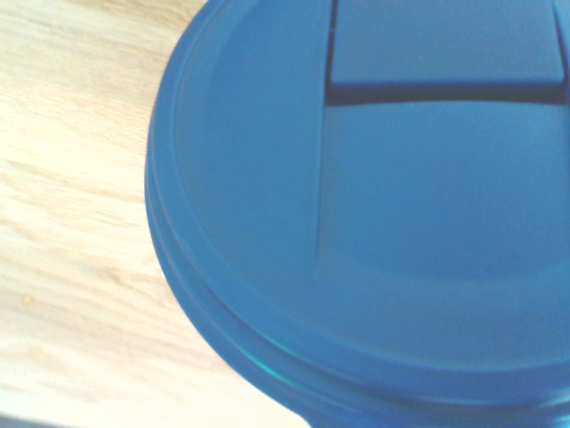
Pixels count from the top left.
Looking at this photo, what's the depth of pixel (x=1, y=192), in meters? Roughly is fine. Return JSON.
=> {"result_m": 0.35}
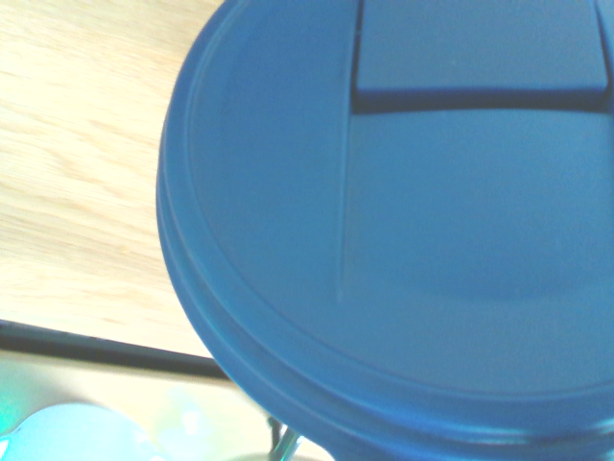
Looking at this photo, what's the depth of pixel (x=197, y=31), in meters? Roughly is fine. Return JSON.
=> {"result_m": 0.34}
